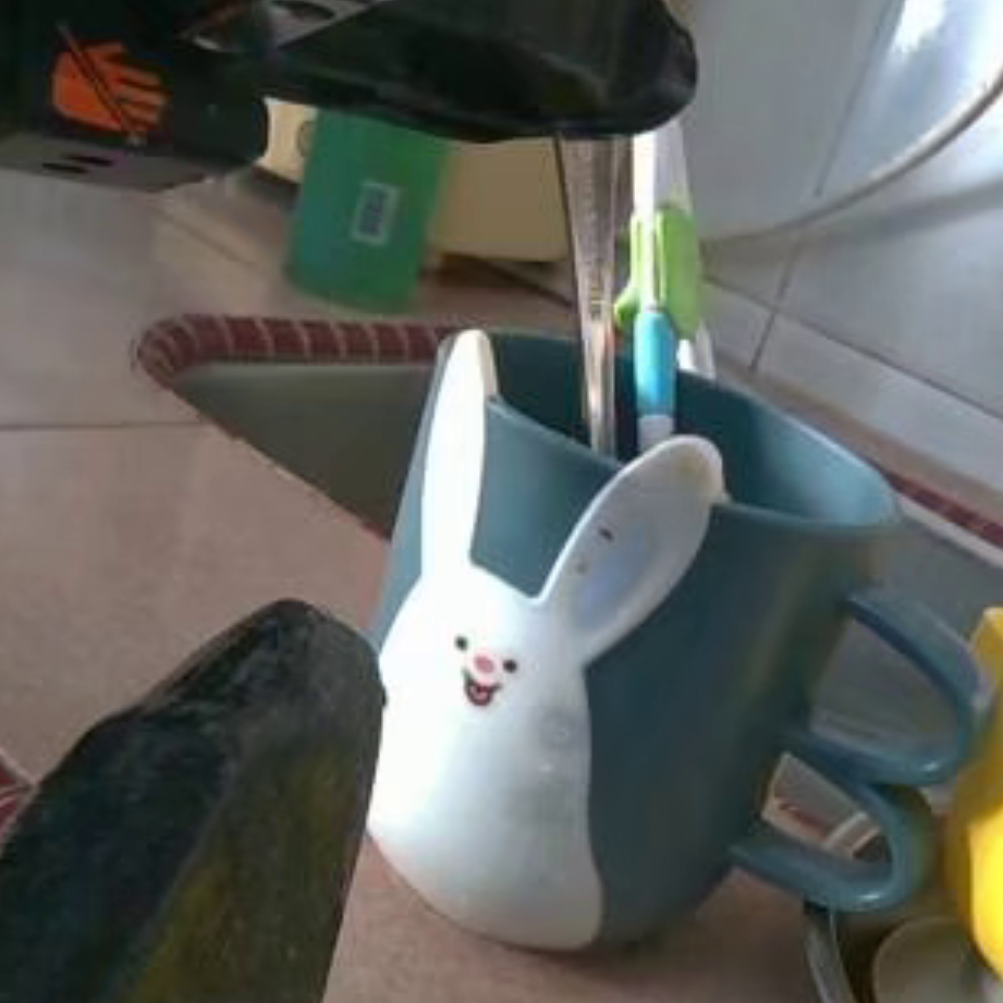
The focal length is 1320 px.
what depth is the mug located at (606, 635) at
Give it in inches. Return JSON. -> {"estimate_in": 7.9}
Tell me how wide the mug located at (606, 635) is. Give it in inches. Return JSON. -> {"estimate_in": 4.0}
